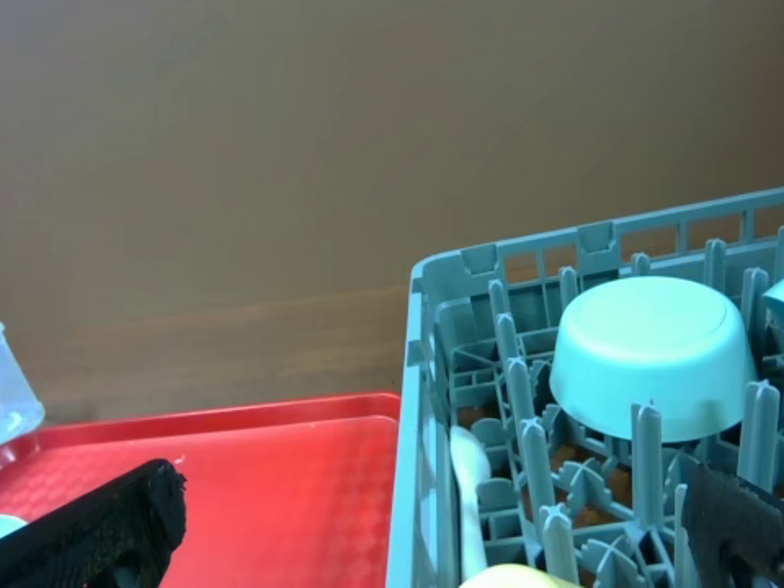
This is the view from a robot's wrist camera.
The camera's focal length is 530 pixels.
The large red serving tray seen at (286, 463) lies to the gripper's left.
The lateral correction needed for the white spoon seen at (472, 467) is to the right.
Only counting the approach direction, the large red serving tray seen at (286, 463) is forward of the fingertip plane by 23.3 cm.
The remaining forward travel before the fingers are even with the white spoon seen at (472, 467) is 16.1 cm.
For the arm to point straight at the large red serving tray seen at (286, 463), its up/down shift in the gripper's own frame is 20.8 cm down.
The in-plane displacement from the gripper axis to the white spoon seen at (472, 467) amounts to 2.2 cm right and 14.5 cm down.
